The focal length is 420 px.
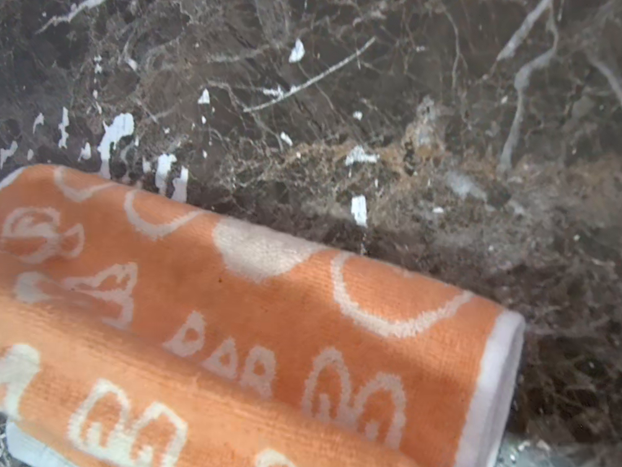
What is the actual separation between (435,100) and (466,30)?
0.95 inches

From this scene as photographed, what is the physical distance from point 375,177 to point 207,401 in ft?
0.297

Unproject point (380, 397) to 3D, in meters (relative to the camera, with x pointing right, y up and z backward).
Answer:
(0.021, -0.046, -0.120)

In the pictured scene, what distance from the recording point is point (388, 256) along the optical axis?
0.504 ft

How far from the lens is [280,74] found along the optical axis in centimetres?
18.9

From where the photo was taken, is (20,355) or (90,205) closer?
(20,355)

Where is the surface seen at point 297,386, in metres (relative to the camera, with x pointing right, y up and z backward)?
(-0.003, -0.047, -0.138)

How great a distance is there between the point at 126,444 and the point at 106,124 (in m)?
0.163

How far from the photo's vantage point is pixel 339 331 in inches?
5.35

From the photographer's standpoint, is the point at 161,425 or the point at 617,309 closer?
the point at 617,309

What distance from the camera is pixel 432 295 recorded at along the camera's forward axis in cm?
12.2

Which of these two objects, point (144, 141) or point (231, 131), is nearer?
point (231, 131)

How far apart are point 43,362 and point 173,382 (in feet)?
0.197

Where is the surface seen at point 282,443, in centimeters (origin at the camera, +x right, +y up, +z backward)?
(-0.7, -5.4, -11.5)

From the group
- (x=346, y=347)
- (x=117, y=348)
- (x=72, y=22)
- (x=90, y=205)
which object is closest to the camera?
(x=346, y=347)

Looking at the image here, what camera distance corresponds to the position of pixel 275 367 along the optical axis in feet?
0.479

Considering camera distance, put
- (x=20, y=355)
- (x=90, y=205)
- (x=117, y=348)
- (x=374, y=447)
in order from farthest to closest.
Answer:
(x=90, y=205) → (x=20, y=355) → (x=117, y=348) → (x=374, y=447)

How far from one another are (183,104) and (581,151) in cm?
17.7

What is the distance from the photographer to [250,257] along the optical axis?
16.4 cm

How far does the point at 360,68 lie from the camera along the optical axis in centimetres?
16.6

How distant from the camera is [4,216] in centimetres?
24.1

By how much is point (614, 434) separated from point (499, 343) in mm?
48

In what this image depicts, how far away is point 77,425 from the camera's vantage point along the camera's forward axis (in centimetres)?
16.0
